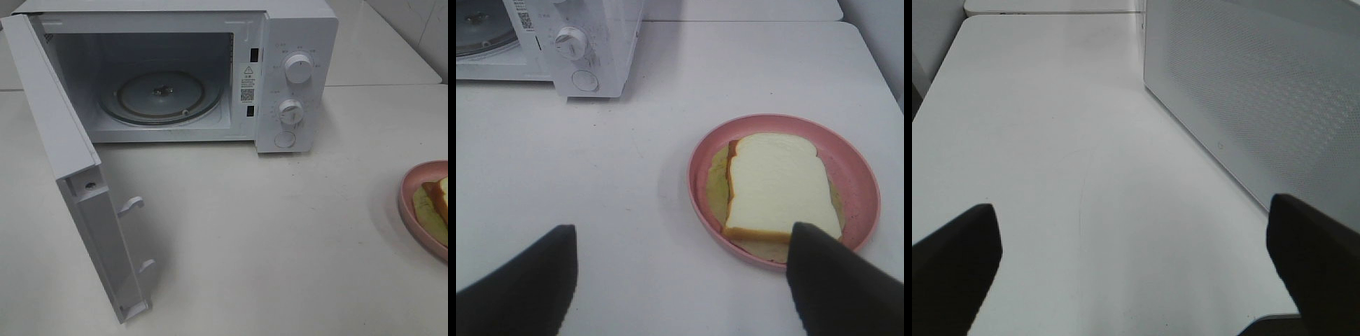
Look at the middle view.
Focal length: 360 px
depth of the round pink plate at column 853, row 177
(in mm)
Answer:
It's about 417 mm away.
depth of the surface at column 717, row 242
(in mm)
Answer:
It's about 381 mm away.
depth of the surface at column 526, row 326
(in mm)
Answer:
It's about 85 mm away.
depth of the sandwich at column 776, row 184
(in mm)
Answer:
It's about 372 mm away.
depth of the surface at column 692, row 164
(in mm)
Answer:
It's about 413 mm away.
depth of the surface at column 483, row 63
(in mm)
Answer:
It's about 511 mm away.
